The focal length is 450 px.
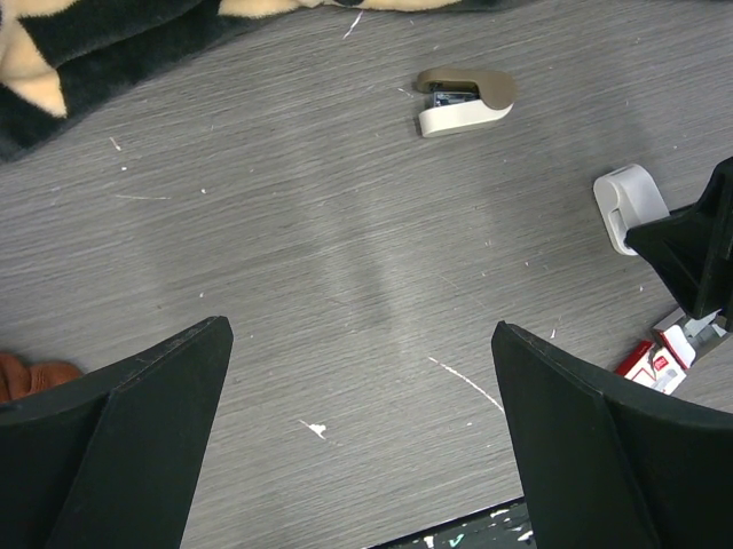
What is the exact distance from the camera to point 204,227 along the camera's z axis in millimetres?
314

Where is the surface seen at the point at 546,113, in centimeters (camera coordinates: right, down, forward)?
(13.4, -12.1, 33.3)

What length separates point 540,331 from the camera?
0.338 m

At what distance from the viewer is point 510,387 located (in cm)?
13.1

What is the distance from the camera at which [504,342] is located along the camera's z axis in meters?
0.137

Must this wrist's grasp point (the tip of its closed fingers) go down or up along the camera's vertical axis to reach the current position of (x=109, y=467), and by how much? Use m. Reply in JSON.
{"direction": "down", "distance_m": 0.017}

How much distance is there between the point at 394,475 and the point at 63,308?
264mm

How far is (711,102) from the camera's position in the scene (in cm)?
34.4

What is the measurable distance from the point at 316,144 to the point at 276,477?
0.794 feet

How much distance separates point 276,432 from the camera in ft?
1.063

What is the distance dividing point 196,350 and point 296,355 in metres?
0.206

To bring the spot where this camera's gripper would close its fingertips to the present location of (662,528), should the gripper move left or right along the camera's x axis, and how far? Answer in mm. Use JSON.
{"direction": "right", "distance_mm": 48}

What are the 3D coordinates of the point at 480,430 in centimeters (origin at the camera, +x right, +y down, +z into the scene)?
(8.6, 11.6, 33.7)

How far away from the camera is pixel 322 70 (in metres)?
0.318

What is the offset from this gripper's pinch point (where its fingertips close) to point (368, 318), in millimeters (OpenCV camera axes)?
(3, 14, 177)

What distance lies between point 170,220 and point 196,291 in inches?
2.07

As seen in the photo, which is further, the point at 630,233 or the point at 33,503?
the point at 630,233

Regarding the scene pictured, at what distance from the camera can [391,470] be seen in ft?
1.091

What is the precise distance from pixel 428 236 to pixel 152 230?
19.5 cm

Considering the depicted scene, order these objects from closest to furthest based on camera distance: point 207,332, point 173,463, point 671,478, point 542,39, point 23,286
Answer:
point 671,478, point 173,463, point 207,332, point 23,286, point 542,39

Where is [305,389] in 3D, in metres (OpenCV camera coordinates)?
(-0.045, 0.082, 0.325)

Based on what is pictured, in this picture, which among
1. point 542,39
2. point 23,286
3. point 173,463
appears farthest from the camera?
point 542,39

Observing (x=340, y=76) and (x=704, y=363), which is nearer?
(x=340, y=76)

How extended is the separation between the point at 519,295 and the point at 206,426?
26.4cm

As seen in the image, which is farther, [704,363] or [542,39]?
[704,363]

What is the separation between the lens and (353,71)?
0.319 metres

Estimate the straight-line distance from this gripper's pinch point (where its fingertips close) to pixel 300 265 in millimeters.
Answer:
179
